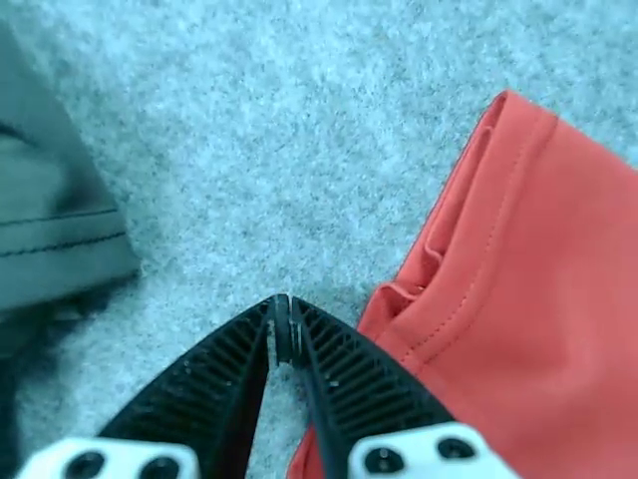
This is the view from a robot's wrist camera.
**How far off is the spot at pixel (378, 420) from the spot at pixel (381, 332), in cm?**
About 4.3 cm.

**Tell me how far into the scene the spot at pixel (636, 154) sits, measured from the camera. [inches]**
About 5.8 in.

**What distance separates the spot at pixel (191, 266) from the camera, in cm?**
About 13.5 cm.

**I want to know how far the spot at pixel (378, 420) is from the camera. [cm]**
About 8.5 cm.

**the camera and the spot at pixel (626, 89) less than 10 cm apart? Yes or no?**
No.

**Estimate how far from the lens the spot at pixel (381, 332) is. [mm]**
About 127 mm.

